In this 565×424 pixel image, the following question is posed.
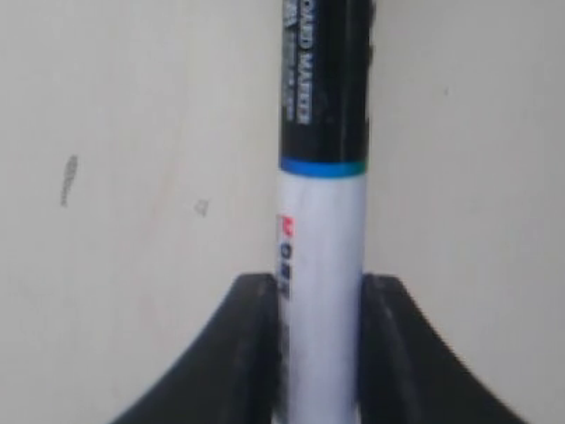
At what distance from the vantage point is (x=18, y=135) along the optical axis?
0.532 ft

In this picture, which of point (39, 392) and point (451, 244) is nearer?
point (451, 244)

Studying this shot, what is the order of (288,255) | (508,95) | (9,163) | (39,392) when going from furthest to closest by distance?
1. (39,392)
2. (9,163)
3. (508,95)
4. (288,255)

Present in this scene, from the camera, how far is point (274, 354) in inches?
4.27

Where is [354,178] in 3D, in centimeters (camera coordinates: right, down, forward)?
(1.1, -0.5, 10.7)

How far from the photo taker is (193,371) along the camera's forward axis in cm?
8.7

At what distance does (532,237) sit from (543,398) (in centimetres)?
4.3

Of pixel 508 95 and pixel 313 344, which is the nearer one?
pixel 313 344

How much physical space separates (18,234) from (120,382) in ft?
0.154

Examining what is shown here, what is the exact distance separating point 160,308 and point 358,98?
0.094m

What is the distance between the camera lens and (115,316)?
0.179 m

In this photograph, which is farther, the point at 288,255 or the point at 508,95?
the point at 508,95

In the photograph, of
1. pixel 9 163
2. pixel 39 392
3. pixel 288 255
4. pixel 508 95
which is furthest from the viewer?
pixel 39 392

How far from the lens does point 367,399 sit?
10.5cm

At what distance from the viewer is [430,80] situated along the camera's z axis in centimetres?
14.3

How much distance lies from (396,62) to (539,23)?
0.030m

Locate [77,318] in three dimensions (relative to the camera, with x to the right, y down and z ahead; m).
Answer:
(-0.051, 0.026, 0.181)

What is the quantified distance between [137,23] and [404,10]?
0.057 metres

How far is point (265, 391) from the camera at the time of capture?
0.327 ft

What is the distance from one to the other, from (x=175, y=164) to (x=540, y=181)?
82 millimetres

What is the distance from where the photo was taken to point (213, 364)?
0.088m

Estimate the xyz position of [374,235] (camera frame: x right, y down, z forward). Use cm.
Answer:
(2.1, 0.5, 15.9)

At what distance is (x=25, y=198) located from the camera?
0.554ft
